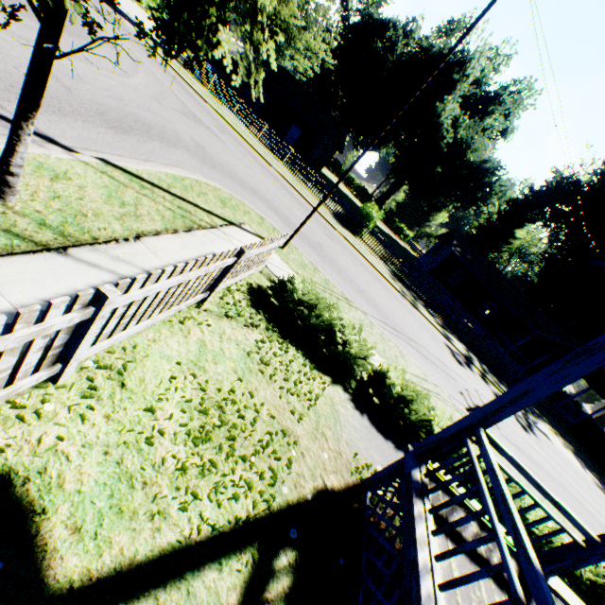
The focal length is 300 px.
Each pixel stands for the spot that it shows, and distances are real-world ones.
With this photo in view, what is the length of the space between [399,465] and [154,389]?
3.62 meters

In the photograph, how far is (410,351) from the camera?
11938 mm

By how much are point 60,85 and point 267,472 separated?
9634 millimetres

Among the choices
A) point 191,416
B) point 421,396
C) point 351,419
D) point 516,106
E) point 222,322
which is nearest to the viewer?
point 191,416

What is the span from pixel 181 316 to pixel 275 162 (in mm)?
18544

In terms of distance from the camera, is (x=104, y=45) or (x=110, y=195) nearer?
(x=110, y=195)

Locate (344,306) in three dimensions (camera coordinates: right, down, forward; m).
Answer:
(1.37, 0.14, 9.84)

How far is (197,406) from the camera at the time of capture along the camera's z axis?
12.1 feet

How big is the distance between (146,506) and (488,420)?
13.3 ft

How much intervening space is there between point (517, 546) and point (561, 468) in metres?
19.2

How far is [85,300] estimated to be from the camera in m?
2.32

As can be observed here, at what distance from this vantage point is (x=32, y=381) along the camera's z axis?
2.56 metres

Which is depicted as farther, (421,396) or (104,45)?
(104,45)

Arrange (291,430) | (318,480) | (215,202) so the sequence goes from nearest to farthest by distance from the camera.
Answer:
1. (318,480)
2. (291,430)
3. (215,202)

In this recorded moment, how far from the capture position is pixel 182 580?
2562 millimetres

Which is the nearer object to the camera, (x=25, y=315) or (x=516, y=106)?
(x=25, y=315)

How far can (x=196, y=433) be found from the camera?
3.54m

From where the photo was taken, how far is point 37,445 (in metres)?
2.52

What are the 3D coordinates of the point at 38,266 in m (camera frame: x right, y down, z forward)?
(-3.07, -0.42, 3.52)

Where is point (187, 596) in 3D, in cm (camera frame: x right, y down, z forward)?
(-95, 245, 251)

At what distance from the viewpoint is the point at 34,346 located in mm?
2260

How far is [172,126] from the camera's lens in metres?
10.8

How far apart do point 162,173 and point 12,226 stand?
4.39 m
